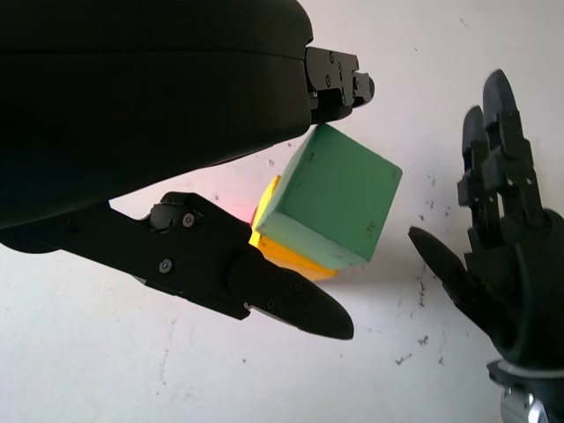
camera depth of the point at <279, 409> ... 0.271 m.
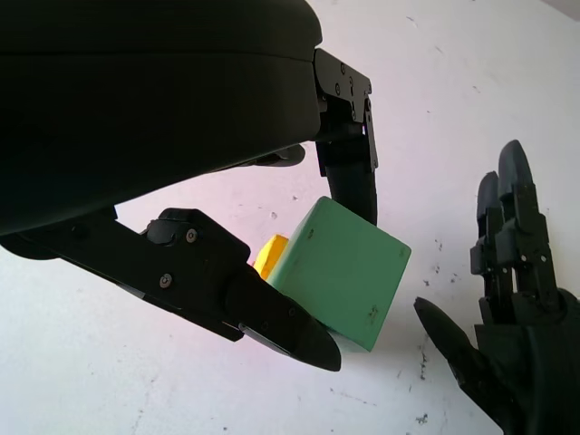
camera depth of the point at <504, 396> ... 0.185 m.
